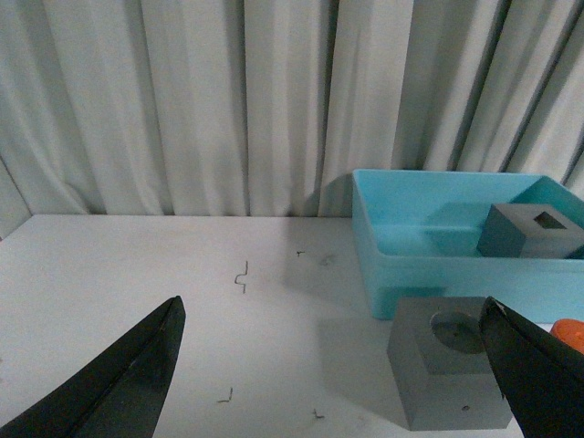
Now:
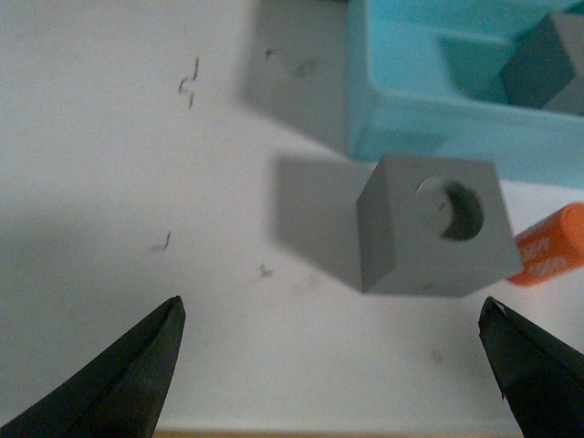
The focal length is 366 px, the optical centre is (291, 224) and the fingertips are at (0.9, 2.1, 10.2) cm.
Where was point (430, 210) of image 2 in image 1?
[447, 335]
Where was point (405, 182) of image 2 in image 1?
[420, 315]
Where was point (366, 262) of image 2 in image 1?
[404, 395]
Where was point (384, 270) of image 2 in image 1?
[421, 390]
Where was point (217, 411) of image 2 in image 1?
out of view
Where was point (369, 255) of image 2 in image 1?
[406, 387]
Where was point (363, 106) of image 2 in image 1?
[376, 270]
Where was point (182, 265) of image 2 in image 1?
[244, 414]
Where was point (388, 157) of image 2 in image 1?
[403, 300]
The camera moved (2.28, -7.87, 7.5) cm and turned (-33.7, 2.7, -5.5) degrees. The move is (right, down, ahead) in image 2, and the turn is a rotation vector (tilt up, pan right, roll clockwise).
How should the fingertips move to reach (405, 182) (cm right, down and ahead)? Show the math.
Match in image 1: (420, 315)
Lens distortion: small
Without the rotation = (420, 315) rotated by (33.7, -2.7, 5.5) degrees = (404, 105)
Shift in y = 105 - 182 = -77 px
Pixels from centre = 105 - 224 = -119 px
Depth = (focal length * move down - pixels from centre * move ahead) / shift = (366 * (-7.87) - (-119) * 7.5) / (-77) = (-2880.42 - (-892.5)) / (-77) = -1987.92 / (-77) = 25.8 cm
Right of the camera = (x - centre x) * depth / focal length = (405 - 291) * 25.8 / 366 = 8.0 cm
Down from the camera = (y - centre y) * depth / focal length = (182 - 224) * 25.8 / 366 = -3.0 cm
From the fingertips = (right, down, depth) - fingertips = (8.0, -3.0, 25.8) - (0.9, 2.1, 10.2) = (7.1, -5.1, 15.6) cm
Between the fingers? no
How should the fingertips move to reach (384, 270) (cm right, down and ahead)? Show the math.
Match in image 1: (421, 390)
Lens distortion: small
Without the rotation = (421, 390) rotated by (33.7, -2.7, 5.5) degrees = (387, 173)
Shift in y = 173 - 270 = -97 px
Pixels from centre = 173 - 224 = -51 px
Depth = (focal length * move down - pixels from centre * move ahead) / shift = (366 * (-7.87) - (-51) * 7.5) / (-97) = (-2880.42 - (-382.5)) / (-97) = -2497.92 / (-97) = 25.8 cm
Right of the camera = (x - centre x) * depth / focal length = (384 - 291) * 25.8 / 366 = 6.6 cm
Down from the camera = (y - centre y) * depth / focal length = (270 - 224) * 25.8 / 366 = 3.2 cm
From the fingertips = (right, down, depth) - fingertips = (6.6, 3.2, 25.8) - (0.9, 2.1, 10.2) = (5.7, 1.1, 15.6) cm
Between the fingers? no
